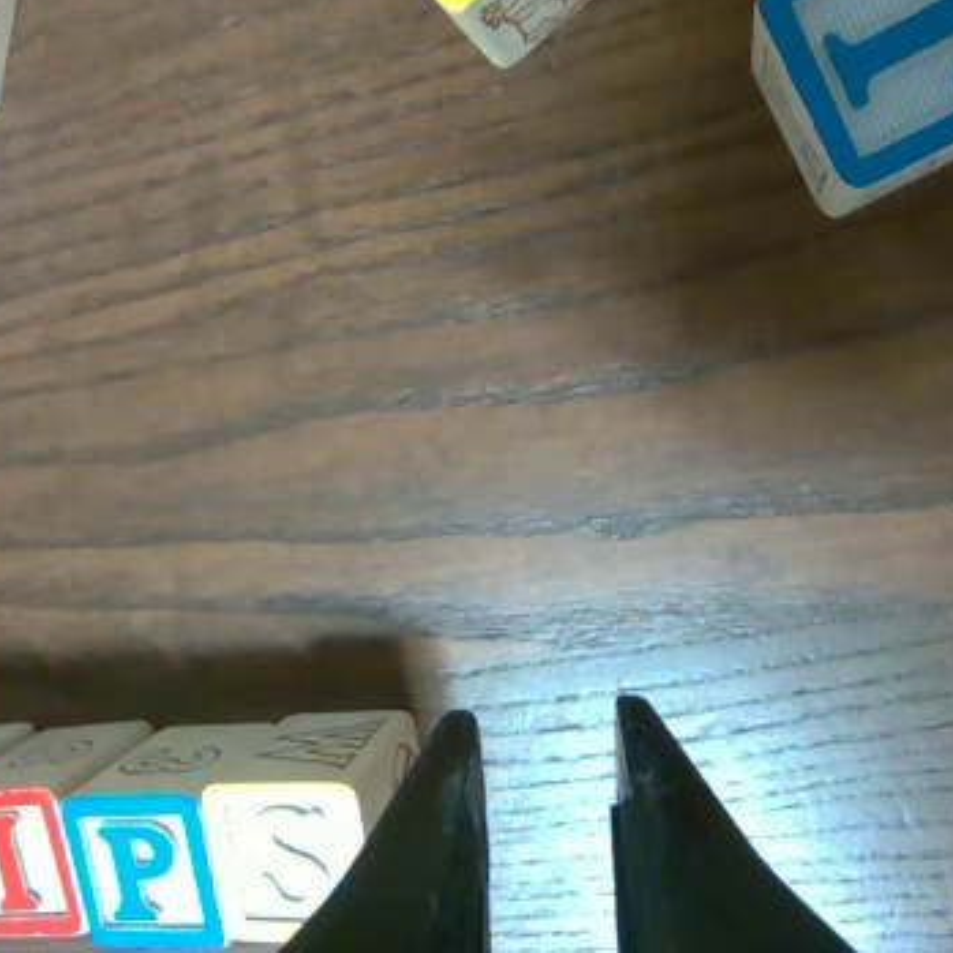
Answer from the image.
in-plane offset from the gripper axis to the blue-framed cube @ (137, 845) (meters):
left 0.07; down 0.06
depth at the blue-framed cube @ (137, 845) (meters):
0.16
